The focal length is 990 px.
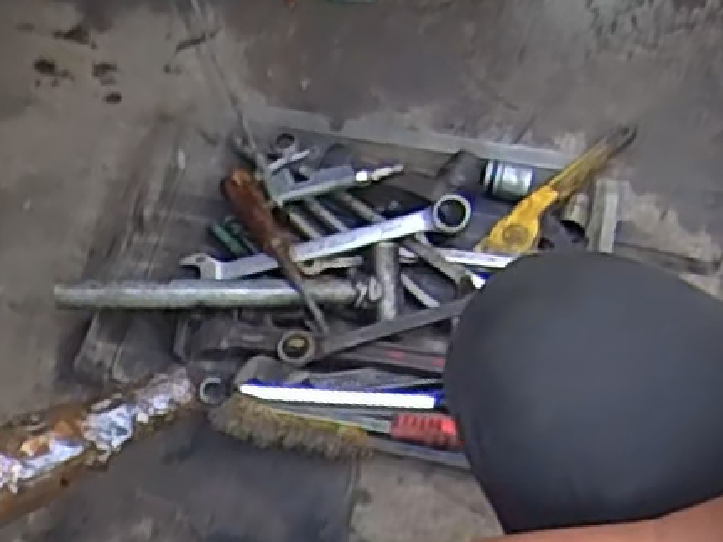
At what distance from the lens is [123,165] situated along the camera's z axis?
1.024m

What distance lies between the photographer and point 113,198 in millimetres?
1000

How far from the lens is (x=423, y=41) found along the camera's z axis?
3.526 ft

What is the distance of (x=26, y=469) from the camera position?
43.1 centimetres

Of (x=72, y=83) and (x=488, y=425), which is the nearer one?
(x=488, y=425)

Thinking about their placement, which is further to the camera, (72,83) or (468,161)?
(72,83)

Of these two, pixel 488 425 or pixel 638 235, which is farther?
pixel 638 235

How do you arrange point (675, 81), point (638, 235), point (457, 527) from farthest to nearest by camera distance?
1. point (675, 81)
2. point (638, 235)
3. point (457, 527)

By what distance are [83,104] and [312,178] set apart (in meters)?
0.280

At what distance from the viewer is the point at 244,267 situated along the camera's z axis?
3.037 ft

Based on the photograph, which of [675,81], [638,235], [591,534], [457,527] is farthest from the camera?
[675,81]

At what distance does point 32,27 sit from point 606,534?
3.053 ft

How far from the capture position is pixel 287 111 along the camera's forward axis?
1.007 metres

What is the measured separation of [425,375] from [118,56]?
507 mm

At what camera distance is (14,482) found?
0.429 metres

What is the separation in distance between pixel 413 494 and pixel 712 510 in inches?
19.15

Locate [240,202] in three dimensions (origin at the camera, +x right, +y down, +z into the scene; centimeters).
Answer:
(-11.4, -6.5, 93.3)

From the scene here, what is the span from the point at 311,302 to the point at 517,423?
1.514 feet

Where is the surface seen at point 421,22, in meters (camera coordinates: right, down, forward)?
(0.066, -0.274, 1.087)

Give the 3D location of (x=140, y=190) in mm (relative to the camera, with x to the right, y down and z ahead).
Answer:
(-211, -77, 937)

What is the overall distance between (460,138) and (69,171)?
0.403m

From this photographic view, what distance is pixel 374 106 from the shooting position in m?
1.031

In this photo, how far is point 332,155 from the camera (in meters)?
0.964
